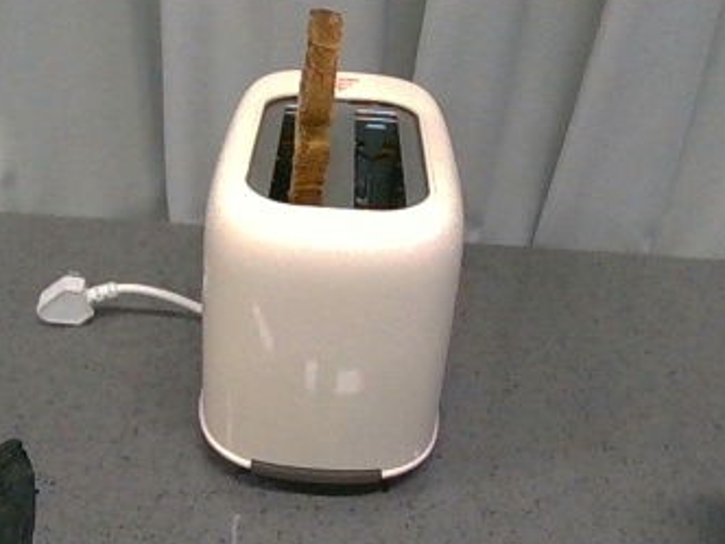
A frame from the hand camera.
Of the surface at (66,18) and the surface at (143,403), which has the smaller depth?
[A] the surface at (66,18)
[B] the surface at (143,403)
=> B
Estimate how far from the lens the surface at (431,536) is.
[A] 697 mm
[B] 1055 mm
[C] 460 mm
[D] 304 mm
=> C
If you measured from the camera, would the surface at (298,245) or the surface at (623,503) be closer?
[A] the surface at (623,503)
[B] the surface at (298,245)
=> B
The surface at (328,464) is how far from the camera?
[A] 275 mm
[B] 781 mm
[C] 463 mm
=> C
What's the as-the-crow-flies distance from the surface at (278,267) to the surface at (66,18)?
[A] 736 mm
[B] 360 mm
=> B
